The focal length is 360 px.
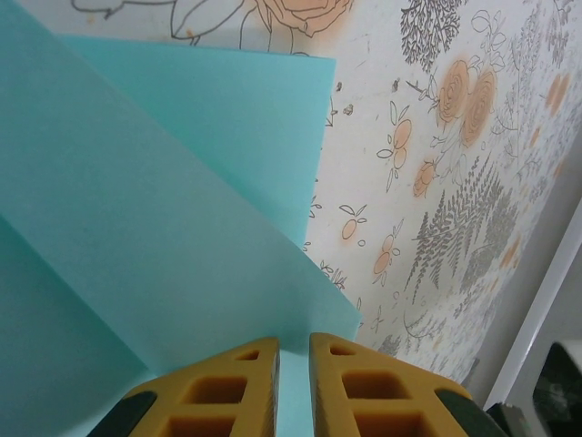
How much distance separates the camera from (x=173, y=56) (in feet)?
0.207

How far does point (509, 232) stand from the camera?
1.307 ft

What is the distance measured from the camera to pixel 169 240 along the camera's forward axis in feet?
0.230

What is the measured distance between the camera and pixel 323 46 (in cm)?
9.1

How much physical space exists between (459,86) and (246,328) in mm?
143

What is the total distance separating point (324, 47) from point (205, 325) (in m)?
0.074

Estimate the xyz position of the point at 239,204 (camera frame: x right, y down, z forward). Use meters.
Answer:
(-0.010, -0.003, 0.077)

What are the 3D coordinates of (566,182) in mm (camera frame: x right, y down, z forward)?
(470, -61, 595)

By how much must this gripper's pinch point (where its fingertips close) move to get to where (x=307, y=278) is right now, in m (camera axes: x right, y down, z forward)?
(0.004, -0.019, 0.002)

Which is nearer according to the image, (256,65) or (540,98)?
(256,65)

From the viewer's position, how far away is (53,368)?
0.069m

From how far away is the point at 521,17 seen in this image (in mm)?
185

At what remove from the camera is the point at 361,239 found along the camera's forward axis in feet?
0.472

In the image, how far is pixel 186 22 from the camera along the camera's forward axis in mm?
64

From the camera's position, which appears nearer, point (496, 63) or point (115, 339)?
point (115, 339)

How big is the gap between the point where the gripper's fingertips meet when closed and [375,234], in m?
0.073

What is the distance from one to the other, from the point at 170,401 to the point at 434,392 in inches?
1.81

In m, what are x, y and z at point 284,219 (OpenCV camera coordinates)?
(-0.001, 0.000, 0.102)

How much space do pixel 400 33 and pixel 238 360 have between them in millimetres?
107

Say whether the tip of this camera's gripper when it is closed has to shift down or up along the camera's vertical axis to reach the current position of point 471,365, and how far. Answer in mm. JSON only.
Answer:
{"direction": "down", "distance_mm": 215}

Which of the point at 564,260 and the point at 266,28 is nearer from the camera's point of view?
the point at 266,28

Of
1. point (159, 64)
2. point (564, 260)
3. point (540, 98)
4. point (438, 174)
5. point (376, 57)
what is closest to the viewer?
point (159, 64)

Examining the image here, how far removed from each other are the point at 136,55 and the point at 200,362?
0.061 meters

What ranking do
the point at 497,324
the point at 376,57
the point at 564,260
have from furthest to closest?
the point at 497,324 → the point at 564,260 → the point at 376,57

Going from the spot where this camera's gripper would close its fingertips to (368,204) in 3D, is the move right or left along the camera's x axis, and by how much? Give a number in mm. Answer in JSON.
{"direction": "right", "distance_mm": 29}

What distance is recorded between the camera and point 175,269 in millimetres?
72

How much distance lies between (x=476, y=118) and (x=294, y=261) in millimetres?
154
